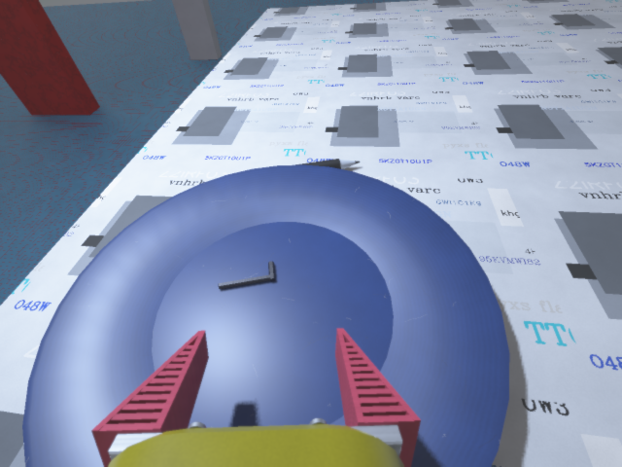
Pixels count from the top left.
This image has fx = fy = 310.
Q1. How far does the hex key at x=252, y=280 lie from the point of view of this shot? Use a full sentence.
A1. In this image, the depth of the hex key at x=252, y=280 is roughly 20.5 cm.

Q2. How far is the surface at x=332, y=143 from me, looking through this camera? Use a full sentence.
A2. Measured from the camera, the surface at x=332, y=143 is 32.5 cm away.

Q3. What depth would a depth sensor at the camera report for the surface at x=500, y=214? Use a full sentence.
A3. Relative to the camera, the surface at x=500, y=214 sits at a depth of 24.0 cm.

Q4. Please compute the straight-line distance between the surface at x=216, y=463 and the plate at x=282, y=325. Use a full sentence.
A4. The surface at x=216, y=463 and the plate at x=282, y=325 are 11.2 cm apart.

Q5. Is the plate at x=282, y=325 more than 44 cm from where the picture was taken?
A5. no

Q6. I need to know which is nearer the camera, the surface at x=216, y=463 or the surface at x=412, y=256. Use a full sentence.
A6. Between the surface at x=412, y=256 and the surface at x=216, y=463, the nearer to the camera turns out to be the surface at x=216, y=463.

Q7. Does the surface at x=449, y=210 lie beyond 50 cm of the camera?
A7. no

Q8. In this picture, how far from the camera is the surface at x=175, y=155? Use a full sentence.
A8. From the lens, the surface at x=175, y=155 is about 33.1 cm away.

